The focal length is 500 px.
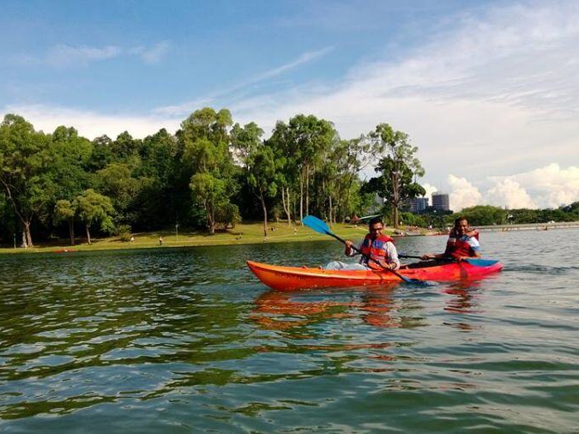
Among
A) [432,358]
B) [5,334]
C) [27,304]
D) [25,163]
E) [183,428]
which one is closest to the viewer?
[183,428]

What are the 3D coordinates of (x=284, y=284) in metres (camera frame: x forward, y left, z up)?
(14.95, 0.15, -2.00)

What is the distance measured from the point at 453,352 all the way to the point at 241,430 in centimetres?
402

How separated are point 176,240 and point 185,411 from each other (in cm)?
6148

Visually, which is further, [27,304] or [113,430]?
[27,304]

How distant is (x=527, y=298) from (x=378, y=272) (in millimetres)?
4212

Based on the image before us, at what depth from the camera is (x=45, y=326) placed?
11443 mm

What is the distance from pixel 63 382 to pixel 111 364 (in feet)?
3.08

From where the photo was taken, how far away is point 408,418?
532cm

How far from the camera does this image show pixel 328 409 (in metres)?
5.57

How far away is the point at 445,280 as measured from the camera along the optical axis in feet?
54.5

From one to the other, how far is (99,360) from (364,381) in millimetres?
4387

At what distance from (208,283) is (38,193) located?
180 feet

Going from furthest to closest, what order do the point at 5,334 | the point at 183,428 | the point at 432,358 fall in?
the point at 5,334, the point at 432,358, the point at 183,428

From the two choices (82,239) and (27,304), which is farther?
(82,239)

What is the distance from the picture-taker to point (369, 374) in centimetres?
678

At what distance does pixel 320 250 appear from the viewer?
3955cm

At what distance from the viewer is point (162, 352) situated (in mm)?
8581

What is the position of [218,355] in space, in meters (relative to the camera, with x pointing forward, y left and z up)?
(8.17, 1.16, -2.25)

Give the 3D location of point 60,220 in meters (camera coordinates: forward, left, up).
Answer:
(64.82, 29.58, -0.39)

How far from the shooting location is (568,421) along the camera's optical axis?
5.04m

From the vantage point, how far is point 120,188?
7260 centimetres

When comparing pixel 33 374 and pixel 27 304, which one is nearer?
pixel 33 374
